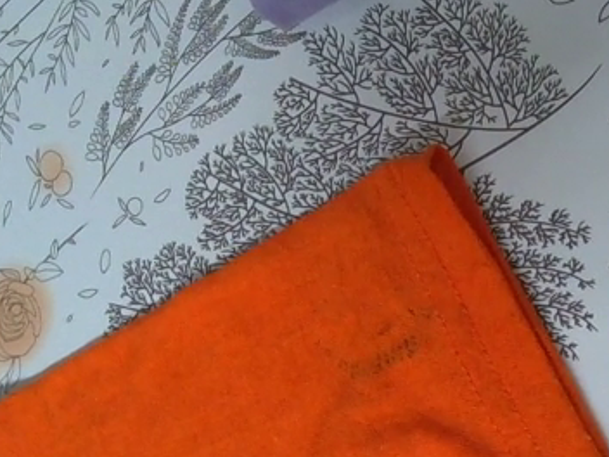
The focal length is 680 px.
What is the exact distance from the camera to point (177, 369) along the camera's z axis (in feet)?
0.662

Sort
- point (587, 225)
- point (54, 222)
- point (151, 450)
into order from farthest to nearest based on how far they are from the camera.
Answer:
point (54, 222) > point (151, 450) > point (587, 225)

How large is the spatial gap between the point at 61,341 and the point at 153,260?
0.045 m

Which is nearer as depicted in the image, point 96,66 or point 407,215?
point 407,215

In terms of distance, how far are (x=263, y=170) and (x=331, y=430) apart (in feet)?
0.239

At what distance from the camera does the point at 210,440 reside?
0.642 ft

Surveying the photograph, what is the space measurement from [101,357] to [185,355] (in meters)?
0.033

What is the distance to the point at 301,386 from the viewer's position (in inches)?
7.18

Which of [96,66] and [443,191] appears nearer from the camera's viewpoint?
[443,191]

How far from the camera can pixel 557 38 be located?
0.153m

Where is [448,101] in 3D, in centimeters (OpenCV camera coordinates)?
(3.6, -3.1, 16.6)

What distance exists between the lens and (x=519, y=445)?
0.504ft

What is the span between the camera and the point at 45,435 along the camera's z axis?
0.226m

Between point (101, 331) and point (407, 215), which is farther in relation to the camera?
point (101, 331)

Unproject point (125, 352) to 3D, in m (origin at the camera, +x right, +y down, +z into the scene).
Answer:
(-0.054, 0.038, 0.212)

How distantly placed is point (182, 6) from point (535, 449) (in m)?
0.156

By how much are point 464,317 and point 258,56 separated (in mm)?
92

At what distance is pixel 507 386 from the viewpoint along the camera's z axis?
15.5 cm

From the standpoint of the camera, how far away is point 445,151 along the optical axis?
163mm

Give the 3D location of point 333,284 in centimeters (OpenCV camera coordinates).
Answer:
(0.8, 1.5, 17.8)

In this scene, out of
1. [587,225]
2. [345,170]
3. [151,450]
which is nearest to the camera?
[587,225]

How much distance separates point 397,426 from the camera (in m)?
0.169

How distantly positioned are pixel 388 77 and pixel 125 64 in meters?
0.086
